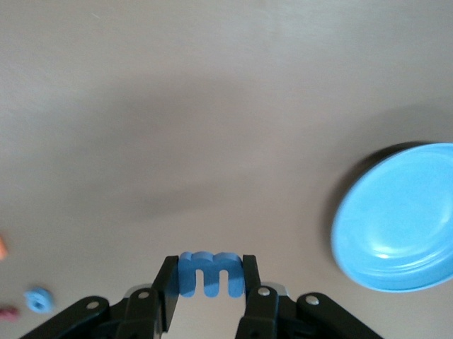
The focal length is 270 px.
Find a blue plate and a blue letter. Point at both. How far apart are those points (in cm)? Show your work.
Blue plate: at (396, 219), depth: about 33.0 cm
Blue letter: at (208, 273), depth: about 16.3 cm
Offset across the image: about 21.7 cm
Depth offset = 33.0 - 16.3 = 16.7 cm
Straight-line distance = sqrt(offset across the image^2 + depth offset^2) = sqrt(21.7^2 + 16.7^2) = 27.4 cm
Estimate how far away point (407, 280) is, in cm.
34.9
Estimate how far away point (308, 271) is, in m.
0.355
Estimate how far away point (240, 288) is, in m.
0.158
